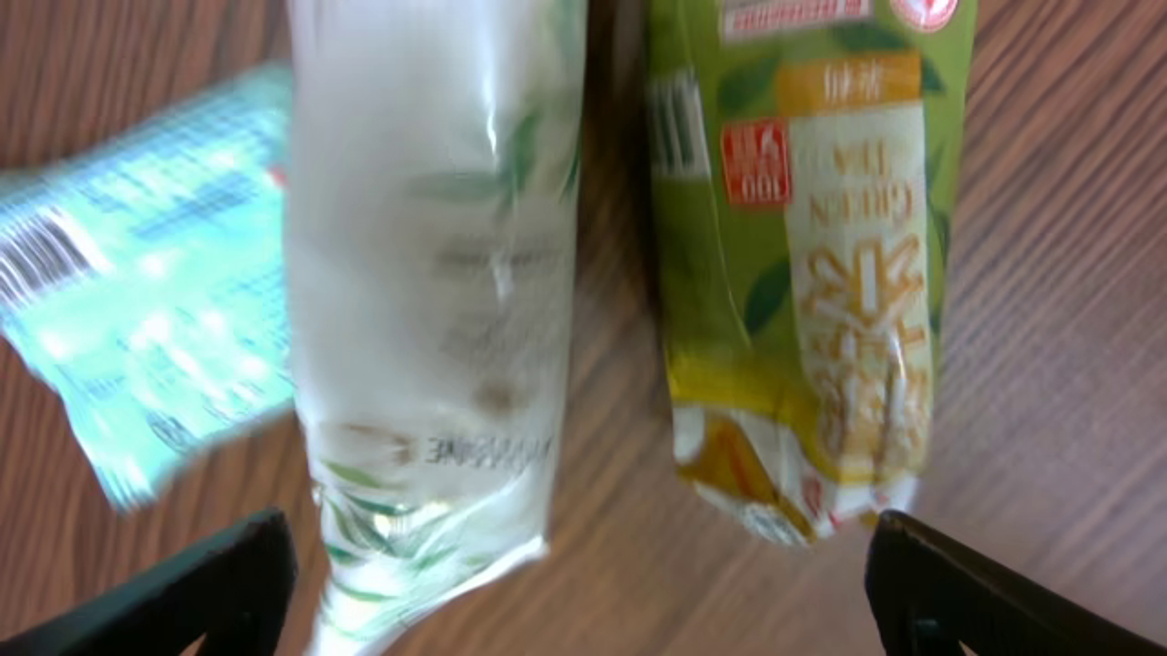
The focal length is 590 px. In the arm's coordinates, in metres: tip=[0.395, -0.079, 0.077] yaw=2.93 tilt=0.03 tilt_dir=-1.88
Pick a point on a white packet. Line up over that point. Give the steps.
White packet: pixel (431, 221)
Going straight down, the gripper lands at: (578, 338)
Error right in the image ≈ -0.027 m
Error up in the image ≈ 0.044 m
Image right, in the arm's axes = (cos(yaw), sin(yaw)) = (cos(2.93), sin(2.93)) = (-0.978, 0.210)
Image up, in the arm's axes = (-sin(yaw), cos(yaw)) = (-0.210, -0.978)
Move = error right * image right + error up * image up = -0.027 * (-0.978, 0.210) + 0.044 * (-0.210, -0.978) = (0.017, -0.049) m
Target = tip + move = (0.395, -0.079) + (0.017, -0.049) = (0.412, -0.128) m
Length of the move = sqrt(0.017^2 + (-0.049)^2) = 0.052 m
Already lined up (within 0.02 m)? 0.052 >= 0.02, so no
